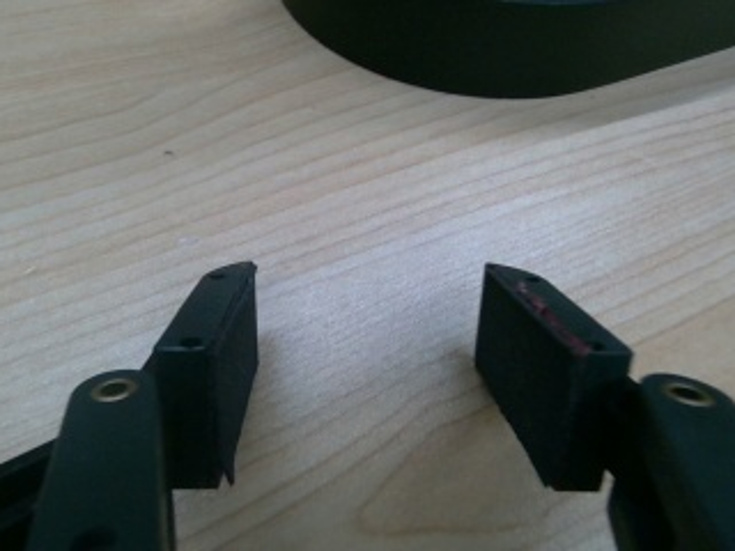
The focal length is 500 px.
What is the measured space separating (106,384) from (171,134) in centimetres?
9.5

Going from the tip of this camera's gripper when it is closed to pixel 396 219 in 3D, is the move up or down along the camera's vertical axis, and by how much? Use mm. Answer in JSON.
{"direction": "up", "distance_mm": 22}

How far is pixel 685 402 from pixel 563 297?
0.022 m

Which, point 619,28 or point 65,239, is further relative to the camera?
point 619,28

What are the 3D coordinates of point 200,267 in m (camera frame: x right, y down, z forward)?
(-0.040, -0.002, 0.117)

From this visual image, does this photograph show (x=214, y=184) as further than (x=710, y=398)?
Yes

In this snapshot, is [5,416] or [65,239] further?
[65,239]

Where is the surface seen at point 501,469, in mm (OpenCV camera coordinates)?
(26, 38, 100)

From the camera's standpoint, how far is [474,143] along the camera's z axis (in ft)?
0.473

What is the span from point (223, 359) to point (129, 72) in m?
0.122

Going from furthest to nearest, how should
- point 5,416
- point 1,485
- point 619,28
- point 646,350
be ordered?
1. point 619,28
2. point 646,350
3. point 5,416
4. point 1,485

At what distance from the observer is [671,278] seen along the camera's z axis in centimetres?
12.6

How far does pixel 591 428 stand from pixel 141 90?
14.6 cm

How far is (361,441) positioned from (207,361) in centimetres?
4.6

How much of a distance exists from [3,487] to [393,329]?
77mm

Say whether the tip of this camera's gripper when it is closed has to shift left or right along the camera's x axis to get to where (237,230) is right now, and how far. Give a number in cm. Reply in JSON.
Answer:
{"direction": "left", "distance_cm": 3.2}

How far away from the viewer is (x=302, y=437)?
0.100 m

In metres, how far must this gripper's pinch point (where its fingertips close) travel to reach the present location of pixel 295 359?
0.019

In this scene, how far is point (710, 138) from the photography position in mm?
152

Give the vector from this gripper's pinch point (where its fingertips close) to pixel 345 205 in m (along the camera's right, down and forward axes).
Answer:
(-0.005, -0.026, 0.016)

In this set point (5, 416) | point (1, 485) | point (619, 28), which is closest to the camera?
point (1, 485)

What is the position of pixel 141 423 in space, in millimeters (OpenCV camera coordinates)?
(-27, 18, 57)

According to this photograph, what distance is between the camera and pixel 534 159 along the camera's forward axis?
0.143m

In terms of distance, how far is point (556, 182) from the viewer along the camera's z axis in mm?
139

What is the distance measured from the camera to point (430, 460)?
0.100 meters

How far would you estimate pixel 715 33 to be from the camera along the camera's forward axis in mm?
160

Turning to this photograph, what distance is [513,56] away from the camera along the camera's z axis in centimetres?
14.1
